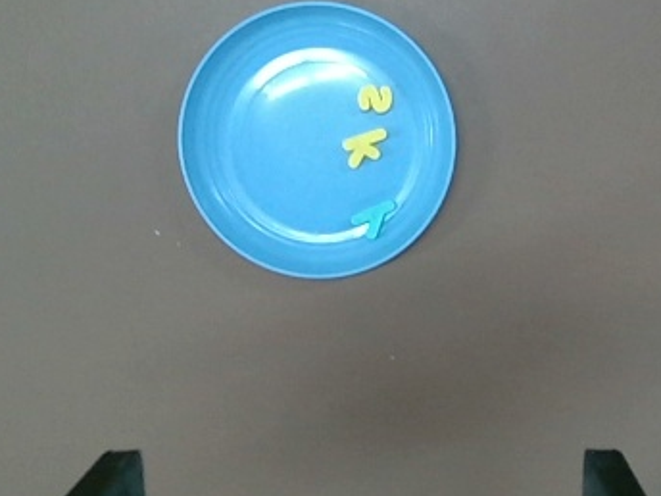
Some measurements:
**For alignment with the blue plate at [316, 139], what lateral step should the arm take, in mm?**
Left by 62 mm.

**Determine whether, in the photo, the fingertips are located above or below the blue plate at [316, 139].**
Below.

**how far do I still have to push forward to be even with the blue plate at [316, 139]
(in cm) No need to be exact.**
About 39 cm.

